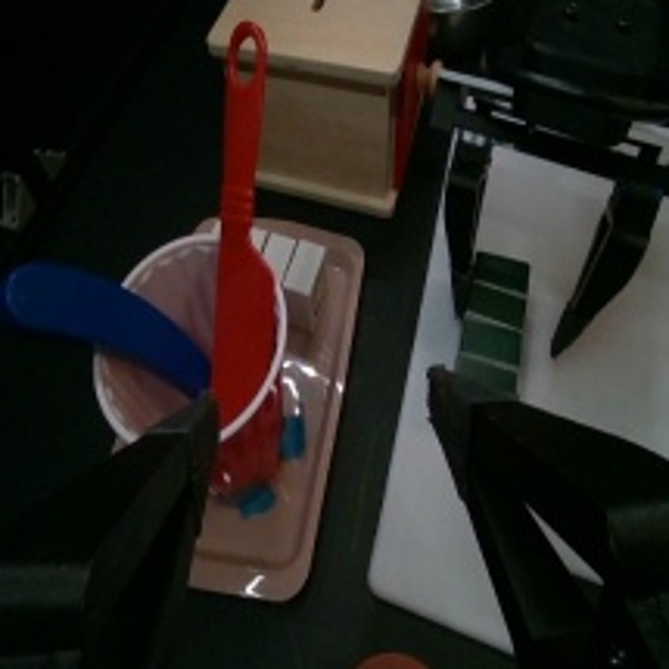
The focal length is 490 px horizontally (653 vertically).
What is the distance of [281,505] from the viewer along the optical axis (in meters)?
0.316

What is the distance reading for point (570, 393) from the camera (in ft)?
1.123

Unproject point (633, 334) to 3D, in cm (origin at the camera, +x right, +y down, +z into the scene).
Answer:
(21.6, 0.0, 35.9)

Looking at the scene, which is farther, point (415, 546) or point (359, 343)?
point (359, 343)

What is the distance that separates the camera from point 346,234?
41.8cm

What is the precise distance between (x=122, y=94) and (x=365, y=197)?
285 millimetres

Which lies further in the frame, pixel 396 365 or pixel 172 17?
pixel 172 17

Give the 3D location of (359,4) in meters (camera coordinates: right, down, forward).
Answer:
(0.019, -0.191, 0.372)

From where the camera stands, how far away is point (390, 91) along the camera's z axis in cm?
35.3

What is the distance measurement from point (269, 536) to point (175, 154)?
0.304m

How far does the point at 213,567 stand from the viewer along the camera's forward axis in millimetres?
299

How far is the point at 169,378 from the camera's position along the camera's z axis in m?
0.265

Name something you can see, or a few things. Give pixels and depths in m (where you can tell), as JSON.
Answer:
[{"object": "roll", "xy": [499, 315], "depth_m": 0.320}, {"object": "pink tray", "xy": [278, 514], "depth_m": 0.314}, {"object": "red cup", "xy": [213, 343]}, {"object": "red spatula", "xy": [241, 203], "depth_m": 0.253}, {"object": "blue spoon", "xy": [98, 318], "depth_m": 0.228}]

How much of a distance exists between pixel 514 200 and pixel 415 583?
258mm

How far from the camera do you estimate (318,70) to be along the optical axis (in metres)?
0.350

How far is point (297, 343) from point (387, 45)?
175 millimetres

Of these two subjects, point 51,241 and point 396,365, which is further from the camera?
point 51,241

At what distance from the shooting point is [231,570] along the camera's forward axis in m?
0.297
